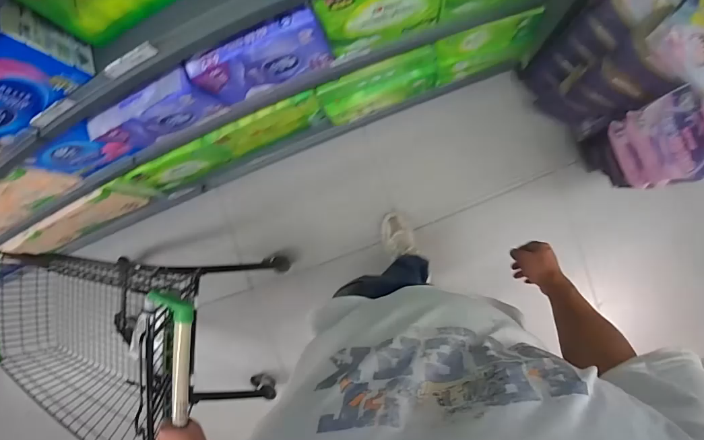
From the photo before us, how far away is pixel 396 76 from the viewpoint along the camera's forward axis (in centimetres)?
115.1

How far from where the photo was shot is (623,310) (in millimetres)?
1319

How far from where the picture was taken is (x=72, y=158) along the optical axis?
0.856 metres

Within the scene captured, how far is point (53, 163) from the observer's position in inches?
33.19

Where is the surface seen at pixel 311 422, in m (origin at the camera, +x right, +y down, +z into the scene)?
(-0.028, 0.141, 0.262)

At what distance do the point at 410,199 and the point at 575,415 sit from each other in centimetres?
122.5

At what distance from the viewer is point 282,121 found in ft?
3.880

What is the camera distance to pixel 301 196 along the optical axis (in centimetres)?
144.6

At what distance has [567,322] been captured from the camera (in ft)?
1.654

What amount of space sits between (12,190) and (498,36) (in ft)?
4.746

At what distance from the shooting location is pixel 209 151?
1177mm

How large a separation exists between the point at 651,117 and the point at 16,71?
124.4 centimetres

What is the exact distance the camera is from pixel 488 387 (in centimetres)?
26.4

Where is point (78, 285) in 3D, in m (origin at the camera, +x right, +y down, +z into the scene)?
(-0.874, 0.230, 1.113)

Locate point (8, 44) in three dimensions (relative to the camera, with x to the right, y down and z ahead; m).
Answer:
(-0.510, -0.239, 0.410)

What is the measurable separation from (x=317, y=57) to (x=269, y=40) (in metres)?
0.174
